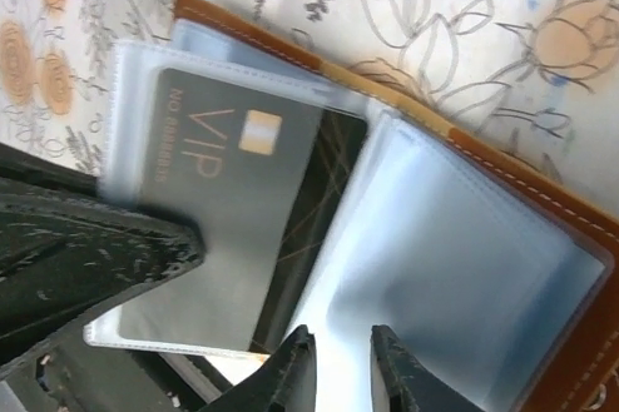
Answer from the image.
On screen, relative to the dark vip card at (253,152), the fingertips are lower.
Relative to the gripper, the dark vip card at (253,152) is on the left.
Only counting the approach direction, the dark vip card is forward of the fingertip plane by 0.031 metres.
